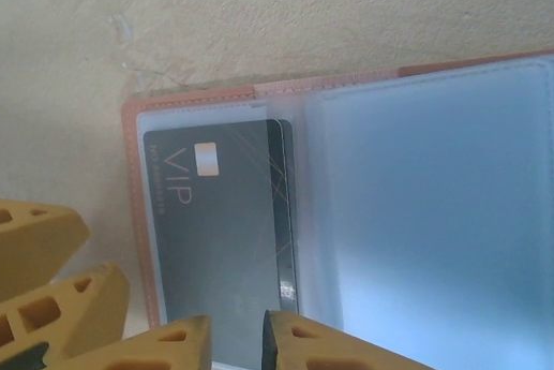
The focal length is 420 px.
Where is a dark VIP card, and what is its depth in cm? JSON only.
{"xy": [216, 177], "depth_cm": 14.1}
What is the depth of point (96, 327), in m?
0.12
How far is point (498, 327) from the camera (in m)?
0.11
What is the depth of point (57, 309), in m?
0.12
